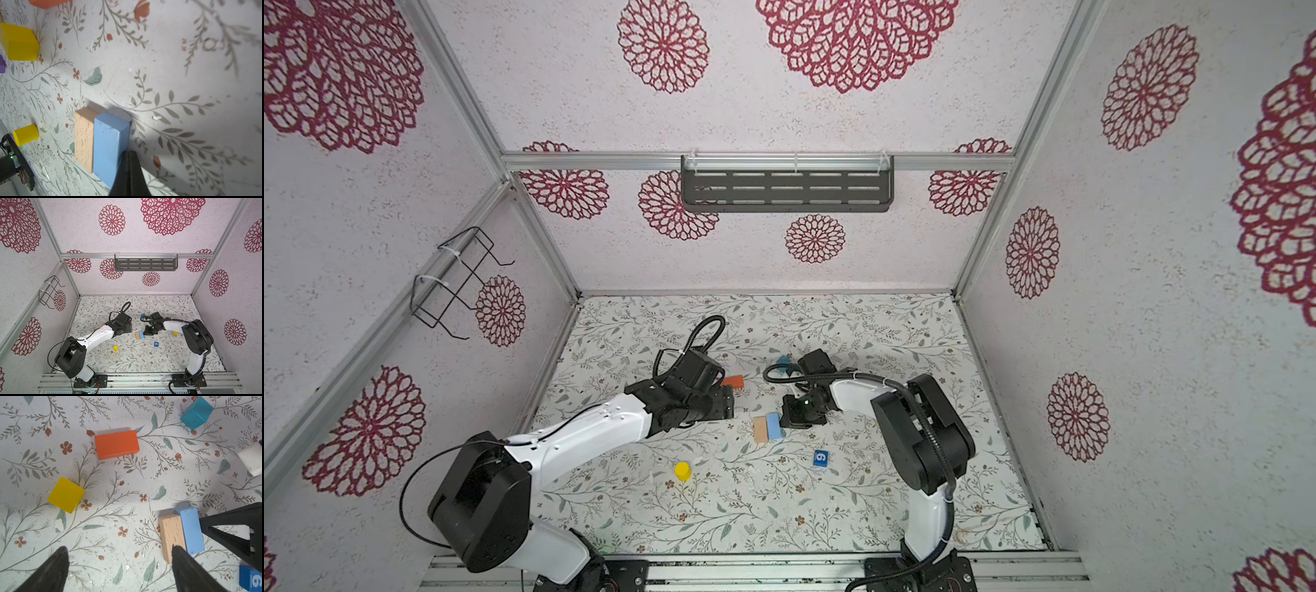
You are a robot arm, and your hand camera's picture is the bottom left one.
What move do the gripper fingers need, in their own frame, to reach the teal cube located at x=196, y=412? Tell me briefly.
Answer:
About 11.7 centimetres to the right, 7.9 centimetres up and 16.1 centimetres forward.
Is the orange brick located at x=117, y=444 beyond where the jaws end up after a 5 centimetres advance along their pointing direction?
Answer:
Yes.
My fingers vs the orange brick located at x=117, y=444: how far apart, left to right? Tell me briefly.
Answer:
Just about 0.4 centimetres to the left.
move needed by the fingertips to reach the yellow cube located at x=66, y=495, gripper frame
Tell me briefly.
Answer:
The move is 6.2 centimetres to the left, 0.1 centimetres up and 6.9 centimetres forward.
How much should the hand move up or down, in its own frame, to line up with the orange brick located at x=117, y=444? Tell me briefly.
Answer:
Estimate: 4.2 centimetres up.
